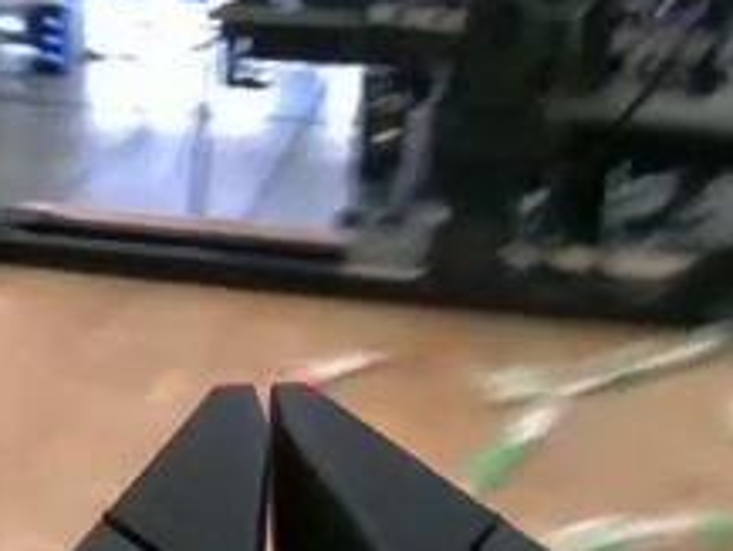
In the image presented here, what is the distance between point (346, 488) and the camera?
83 millimetres

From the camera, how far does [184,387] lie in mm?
607

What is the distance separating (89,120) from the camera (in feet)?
16.291

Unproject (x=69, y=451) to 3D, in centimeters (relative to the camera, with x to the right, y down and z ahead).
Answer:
(-14.6, 8.7, 52.5)

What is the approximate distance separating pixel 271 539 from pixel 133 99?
16.496ft

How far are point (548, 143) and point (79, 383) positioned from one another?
34.7 cm

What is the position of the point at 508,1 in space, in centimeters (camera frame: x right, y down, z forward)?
(7.0, -14.0, 57.9)

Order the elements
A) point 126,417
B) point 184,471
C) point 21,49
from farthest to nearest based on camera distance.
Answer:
1. point 21,49
2. point 126,417
3. point 184,471

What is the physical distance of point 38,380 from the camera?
599 mm

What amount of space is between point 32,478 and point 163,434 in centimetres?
7.8

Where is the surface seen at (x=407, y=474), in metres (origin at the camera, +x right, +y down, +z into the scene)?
(0.003, 0.015, 0.086)

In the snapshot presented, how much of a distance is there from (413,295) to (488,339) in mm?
73

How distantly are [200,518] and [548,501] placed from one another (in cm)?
46.7

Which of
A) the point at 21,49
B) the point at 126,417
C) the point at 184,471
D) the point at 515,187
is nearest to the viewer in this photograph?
the point at 184,471

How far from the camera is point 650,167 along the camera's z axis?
1267 mm

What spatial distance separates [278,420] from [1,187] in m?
4.321

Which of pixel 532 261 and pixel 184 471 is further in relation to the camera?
pixel 532 261

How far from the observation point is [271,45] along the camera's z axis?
1.356 metres

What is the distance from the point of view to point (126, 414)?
568 millimetres

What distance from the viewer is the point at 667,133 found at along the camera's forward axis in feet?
4.102

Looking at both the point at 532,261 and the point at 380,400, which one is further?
the point at 532,261

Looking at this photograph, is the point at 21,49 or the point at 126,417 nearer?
the point at 126,417

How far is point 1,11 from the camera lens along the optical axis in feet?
15.858
